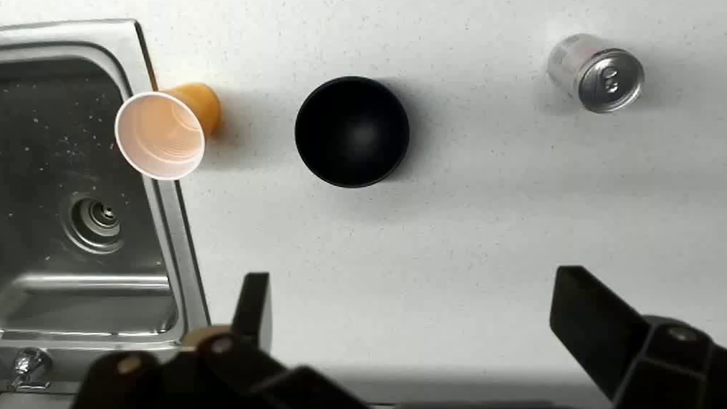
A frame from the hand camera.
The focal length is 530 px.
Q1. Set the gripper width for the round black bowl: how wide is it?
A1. My estimate is 11.7 cm.

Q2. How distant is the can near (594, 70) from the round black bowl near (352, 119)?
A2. I get 24.4 cm.

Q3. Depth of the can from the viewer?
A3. Roughly 46.2 cm.

